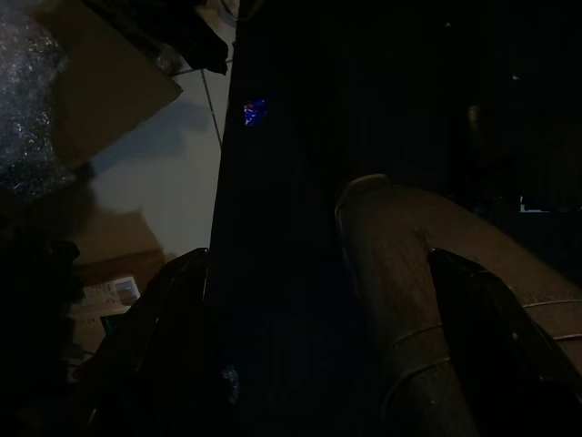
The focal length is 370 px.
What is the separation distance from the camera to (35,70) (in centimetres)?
29.1

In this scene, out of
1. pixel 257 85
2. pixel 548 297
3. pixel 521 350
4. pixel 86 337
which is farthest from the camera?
pixel 257 85

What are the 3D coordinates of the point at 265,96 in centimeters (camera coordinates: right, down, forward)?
(-4.2, -19.9, 58.8)

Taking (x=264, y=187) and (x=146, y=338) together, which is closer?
(x=146, y=338)

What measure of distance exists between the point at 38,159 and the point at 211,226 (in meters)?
0.290

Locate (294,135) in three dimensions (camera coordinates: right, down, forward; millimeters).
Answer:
(4, -138, 600)

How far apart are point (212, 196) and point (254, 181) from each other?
7.3 cm

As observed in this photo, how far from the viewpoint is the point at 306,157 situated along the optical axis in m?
0.608

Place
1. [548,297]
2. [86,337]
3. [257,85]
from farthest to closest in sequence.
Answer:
[257,85] → [86,337] → [548,297]

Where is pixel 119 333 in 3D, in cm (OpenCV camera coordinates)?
(-3.4, 2.3, 7.1)

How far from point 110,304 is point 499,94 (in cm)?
66.7

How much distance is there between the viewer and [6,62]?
266 millimetres

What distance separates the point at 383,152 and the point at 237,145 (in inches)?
9.52

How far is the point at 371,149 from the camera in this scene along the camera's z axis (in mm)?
604

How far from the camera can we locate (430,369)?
10.0 cm

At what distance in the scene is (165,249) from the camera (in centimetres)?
59.0

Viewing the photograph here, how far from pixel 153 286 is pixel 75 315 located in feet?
1.549

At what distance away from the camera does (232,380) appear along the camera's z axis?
66.1 cm

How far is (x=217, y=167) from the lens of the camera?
592 mm

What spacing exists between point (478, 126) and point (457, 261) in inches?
23.15

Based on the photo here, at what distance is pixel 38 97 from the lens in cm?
31.0

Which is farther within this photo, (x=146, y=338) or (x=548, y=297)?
(x=548, y=297)
